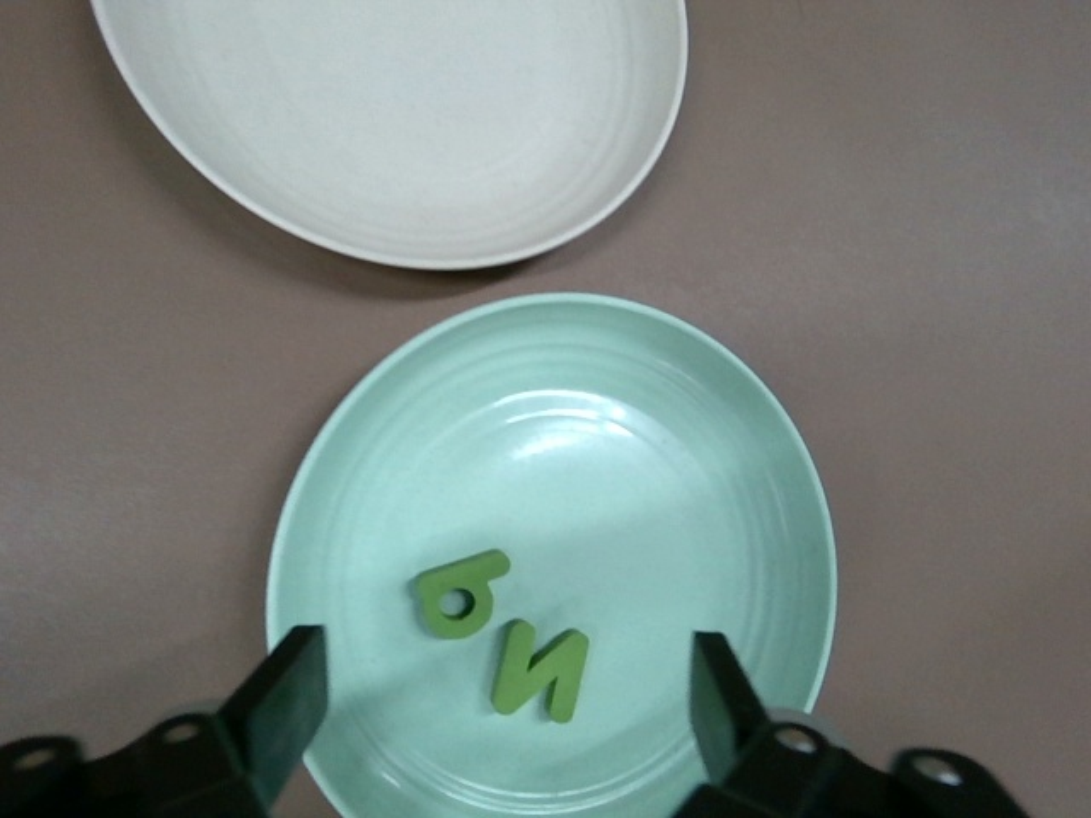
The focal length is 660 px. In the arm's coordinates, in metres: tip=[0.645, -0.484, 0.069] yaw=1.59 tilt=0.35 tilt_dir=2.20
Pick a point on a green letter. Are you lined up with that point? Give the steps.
Green letter: at (524, 672)
Going straight down, the gripper lands at: (468, 620)
Gap right in the image ≈ 0.019 m
Gap up in the image ≈ -0.019 m
Image right, in the arm's axes = (cos(yaw), sin(yaw)) = (cos(1.59), sin(1.59)) = (-0.019, 1.000)
Image up, in the arm's axes = (-sin(yaw), cos(yaw)) = (-1.000, -0.019)
Move = gap right × image right + gap up × image up = 0.019 × (-0.019, 1.000) + (-0.019) × (-1.000, -0.019) = (0.019, 0.019) m
Target = tip + move = (0.645, -0.484) + (0.019, 0.019) = (0.664, -0.465) m
Length of the move = √(0.019² + 0.019²) = 0.027 m
Lined up (within 0.02 m)? 0.027 ≥ 0.02, so no
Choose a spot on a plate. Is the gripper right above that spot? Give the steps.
Plate: at (440, 135)
Going straight down, the gripper lands at: (468, 620)
Gap right in the image ≈ -0.010 m
Gap up in the image ≈ 0.173 m
Image right, in the arm's axes = (cos(yaw), sin(yaw)) = (cos(1.59), sin(1.59)) = (-0.019, 1.000)
Image up, in the arm's axes = (-sin(yaw), cos(yaw)) = (-1.000, -0.019)
Move = gap right × image right + gap up × image up = -0.010 × (-0.019, 1.000) + 0.173 × (-1.000, -0.019) = (-0.173, -0.013) m
Target = tip + move = (0.645, -0.484) + (-0.173, -0.013) = (0.472, -0.497) m
Length of the move = √((-0.173)² + (-0.013)²) = 0.173 m
Lined up (within 0.02 m)? 0.173 ≥ 0.02, so no
